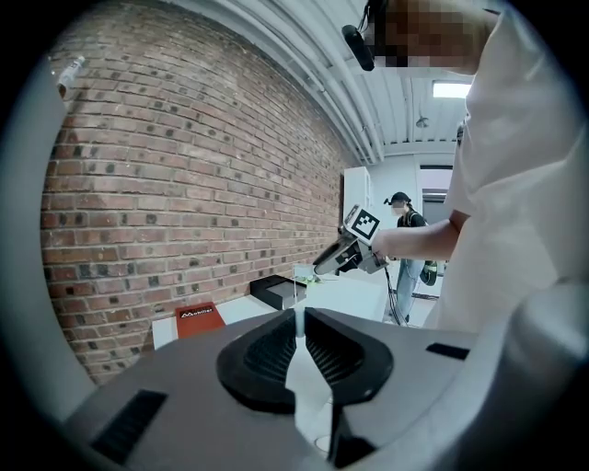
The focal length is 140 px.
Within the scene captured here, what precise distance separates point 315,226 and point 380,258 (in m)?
0.951

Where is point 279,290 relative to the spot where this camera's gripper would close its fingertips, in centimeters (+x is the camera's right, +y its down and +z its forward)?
(-9.9, 22.1, 58.3)

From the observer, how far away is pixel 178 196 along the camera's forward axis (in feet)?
1.438

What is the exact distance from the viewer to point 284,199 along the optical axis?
0.917 metres

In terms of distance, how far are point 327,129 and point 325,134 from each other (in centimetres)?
12.6

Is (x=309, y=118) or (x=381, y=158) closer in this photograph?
(x=309, y=118)

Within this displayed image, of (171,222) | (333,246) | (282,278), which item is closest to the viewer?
(333,246)

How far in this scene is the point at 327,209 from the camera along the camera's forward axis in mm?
1409

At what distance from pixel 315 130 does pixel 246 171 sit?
962mm

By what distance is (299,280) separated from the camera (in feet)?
3.084

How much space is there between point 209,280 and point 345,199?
5.201ft

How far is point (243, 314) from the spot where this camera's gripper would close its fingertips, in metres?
0.579

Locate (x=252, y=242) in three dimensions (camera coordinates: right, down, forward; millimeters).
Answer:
(-244, 26, 745)

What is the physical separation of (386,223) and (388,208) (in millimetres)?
285

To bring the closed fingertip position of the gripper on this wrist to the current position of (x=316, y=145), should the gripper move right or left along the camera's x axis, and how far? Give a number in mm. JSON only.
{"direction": "right", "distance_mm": 176}

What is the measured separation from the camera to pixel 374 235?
10.83 inches

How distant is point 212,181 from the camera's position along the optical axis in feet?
1.777

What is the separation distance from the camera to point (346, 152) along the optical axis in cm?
184.0

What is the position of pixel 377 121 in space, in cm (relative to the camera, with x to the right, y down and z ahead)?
(126.4, -181.4, 160.8)

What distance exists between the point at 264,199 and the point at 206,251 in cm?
42.6

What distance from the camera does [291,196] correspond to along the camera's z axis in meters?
0.965

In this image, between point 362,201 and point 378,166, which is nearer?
point 362,201

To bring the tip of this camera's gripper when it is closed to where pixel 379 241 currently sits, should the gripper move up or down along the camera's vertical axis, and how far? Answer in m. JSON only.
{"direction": "up", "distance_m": 0.045}

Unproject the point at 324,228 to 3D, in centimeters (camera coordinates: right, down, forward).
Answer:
(28.0, -9.2, 138.8)

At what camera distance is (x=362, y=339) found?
2.24 inches

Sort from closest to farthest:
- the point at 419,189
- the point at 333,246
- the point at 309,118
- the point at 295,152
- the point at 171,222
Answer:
the point at 333,246, the point at 171,222, the point at 295,152, the point at 309,118, the point at 419,189

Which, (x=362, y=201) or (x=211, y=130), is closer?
(x=211, y=130)
